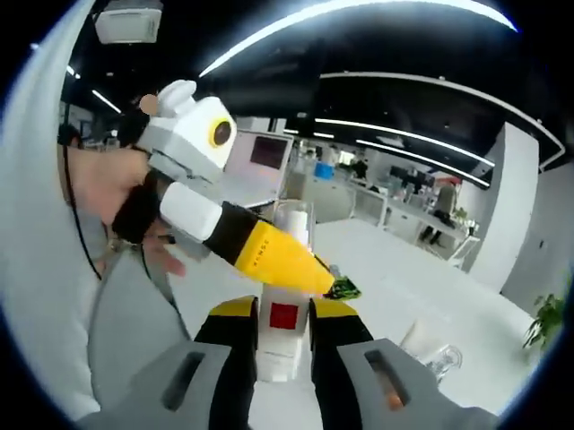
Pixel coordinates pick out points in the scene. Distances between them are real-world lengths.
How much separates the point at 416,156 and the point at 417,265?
4665 millimetres

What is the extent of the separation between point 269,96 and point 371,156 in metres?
4.948

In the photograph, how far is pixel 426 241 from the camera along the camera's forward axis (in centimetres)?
329.0

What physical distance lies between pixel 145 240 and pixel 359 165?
531.7 cm

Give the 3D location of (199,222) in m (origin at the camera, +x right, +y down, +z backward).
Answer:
(-0.042, 0.003, -0.088)

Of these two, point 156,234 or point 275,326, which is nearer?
point 275,326

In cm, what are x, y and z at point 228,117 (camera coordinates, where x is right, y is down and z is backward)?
(-4.8, -8.5, -14.5)

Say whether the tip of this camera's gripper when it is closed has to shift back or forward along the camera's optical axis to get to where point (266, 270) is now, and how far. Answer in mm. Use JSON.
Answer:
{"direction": "back", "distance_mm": 39}

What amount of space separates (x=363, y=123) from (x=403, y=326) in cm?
505.3

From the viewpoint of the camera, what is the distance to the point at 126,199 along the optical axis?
0.383ft

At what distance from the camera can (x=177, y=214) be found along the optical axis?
87 millimetres

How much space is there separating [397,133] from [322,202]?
3.349 metres

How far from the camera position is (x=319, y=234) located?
2.790 ft

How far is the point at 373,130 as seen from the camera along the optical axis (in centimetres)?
446.2

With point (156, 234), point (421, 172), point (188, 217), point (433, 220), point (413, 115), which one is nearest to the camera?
point (188, 217)

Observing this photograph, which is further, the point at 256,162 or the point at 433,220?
the point at 433,220

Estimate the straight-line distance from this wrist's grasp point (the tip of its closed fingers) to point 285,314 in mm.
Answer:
32

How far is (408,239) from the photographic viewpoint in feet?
6.849

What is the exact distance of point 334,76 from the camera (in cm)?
268.7

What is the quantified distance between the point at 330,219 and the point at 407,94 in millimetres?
2834

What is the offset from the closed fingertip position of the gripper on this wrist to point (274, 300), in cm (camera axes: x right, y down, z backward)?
(-1.6, -0.8, 2.9)

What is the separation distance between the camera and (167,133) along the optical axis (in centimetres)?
10.7

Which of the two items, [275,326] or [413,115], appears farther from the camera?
[413,115]

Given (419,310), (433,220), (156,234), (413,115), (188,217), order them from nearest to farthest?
1. (188,217)
2. (156,234)
3. (419,310)
4. (433,220)
5. (413,115)

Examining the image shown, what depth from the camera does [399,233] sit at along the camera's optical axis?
215.7 centimetres

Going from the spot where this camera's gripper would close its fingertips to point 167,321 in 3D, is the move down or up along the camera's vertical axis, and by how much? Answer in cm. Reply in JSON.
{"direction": "down", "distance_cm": 13.0}

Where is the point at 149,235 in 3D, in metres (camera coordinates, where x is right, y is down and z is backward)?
(-0.114, 0.016, -0.131)
